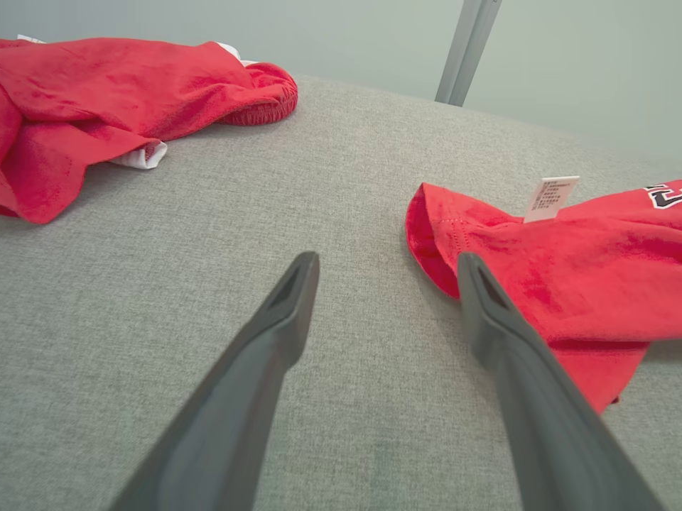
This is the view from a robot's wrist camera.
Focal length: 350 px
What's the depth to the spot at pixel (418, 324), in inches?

7.7 inches or so.

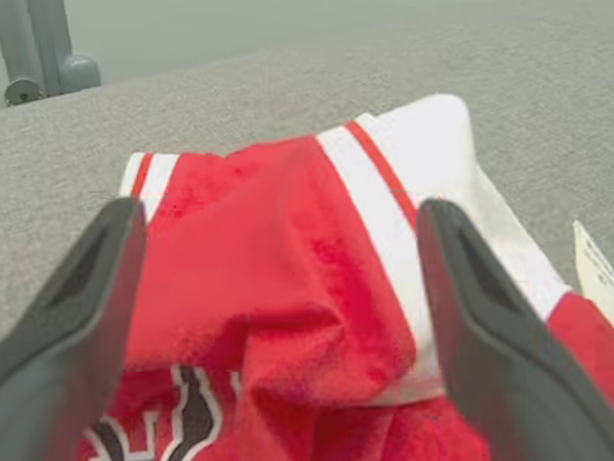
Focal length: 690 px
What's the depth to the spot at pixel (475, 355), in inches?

3.4 inches or so.

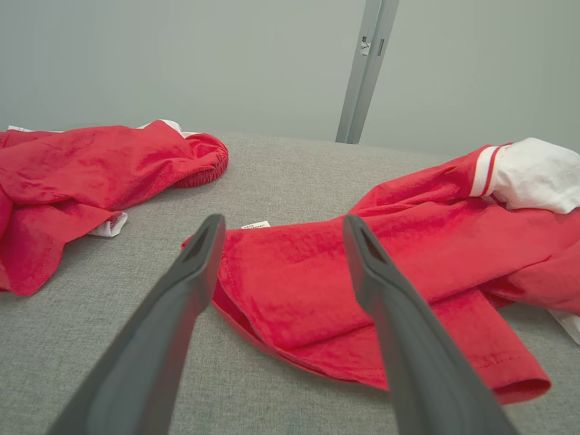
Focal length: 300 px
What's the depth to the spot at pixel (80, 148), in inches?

10.7 inches or so.

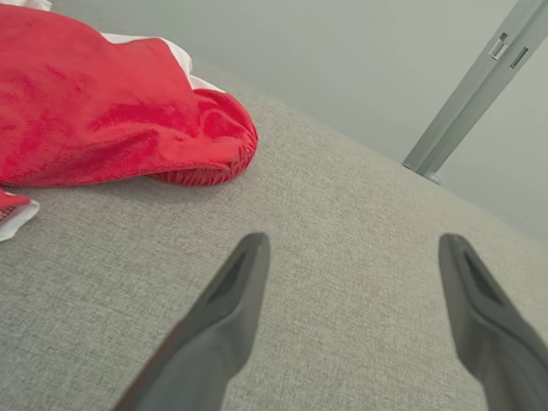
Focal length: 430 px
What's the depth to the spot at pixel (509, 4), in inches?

22.9 inches or so.

